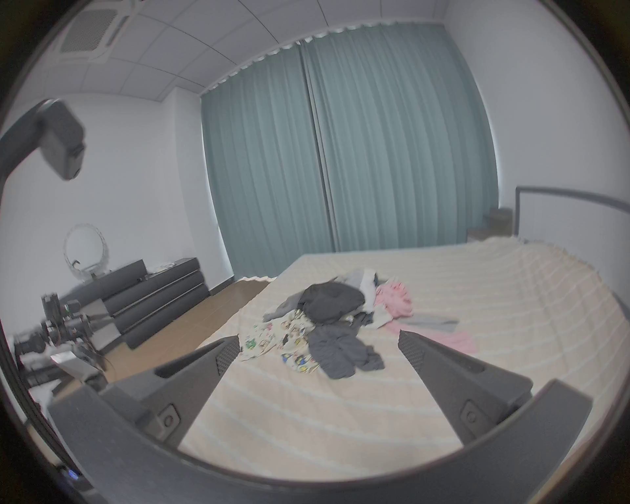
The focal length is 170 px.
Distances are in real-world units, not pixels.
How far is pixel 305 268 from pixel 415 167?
130.0 centimetres

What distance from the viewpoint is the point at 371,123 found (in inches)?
50.00

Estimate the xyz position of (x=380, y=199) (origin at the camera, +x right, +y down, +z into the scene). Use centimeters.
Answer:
(61.2, -48.1, 146.8)

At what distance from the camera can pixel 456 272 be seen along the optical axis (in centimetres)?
75.1

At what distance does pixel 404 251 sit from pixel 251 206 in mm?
1715

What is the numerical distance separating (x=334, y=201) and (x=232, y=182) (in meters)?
1.32

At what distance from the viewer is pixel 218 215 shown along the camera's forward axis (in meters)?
2.13

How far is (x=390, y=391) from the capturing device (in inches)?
12.52

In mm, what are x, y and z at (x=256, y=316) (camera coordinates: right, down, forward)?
(-272, 302, 738)

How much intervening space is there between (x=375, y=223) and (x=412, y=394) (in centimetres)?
143.5

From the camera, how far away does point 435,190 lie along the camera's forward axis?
1282 mm

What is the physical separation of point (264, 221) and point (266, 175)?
0.53 m

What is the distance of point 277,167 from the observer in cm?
168.4

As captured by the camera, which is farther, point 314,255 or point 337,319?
point 314,255

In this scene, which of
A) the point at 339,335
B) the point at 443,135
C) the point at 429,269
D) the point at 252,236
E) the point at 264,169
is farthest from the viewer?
the point at 252,236

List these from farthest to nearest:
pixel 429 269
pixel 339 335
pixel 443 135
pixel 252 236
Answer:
pixel 252 236, pixel 443 135, pixel 429 269, pixel 339 335

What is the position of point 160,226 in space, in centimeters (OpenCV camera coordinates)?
(-193.6, -31.9, 167.0)

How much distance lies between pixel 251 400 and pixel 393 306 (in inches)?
20.80

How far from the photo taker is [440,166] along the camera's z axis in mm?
1201

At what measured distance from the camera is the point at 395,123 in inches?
47.41

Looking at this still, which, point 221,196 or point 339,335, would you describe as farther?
point 221,196

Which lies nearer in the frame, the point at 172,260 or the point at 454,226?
the point at 454,226

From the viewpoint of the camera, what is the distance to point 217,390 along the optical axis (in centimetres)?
36.7
